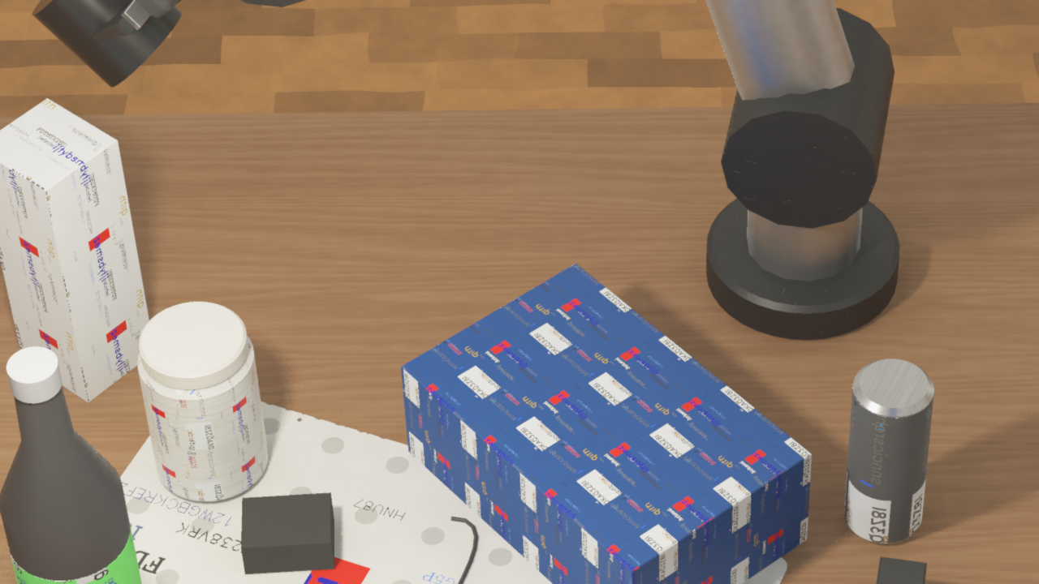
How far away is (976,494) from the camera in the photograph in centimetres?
197.5

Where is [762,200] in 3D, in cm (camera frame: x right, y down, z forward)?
(17.1, -6.4, 201.2)

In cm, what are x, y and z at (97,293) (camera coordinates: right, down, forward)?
(-29.8, 0.1, 201.7)

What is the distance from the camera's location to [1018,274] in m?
2.130

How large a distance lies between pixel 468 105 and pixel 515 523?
1.685m

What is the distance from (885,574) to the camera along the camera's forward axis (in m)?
1.875

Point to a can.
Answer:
(888, 450)

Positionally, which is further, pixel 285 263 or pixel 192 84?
pixel 192 84

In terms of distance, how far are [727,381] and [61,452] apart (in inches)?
21.80

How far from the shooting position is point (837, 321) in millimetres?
2074

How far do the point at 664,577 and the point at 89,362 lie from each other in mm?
467

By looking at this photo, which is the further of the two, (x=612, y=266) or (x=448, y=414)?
(x=612, y=266)

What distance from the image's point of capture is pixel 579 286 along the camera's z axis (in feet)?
6.593

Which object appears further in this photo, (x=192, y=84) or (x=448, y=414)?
(x=192, y=84)

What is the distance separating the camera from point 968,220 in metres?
2.174

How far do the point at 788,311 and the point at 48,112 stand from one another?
1.794ft

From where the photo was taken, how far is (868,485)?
1.905m

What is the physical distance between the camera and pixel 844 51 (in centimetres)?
197.6
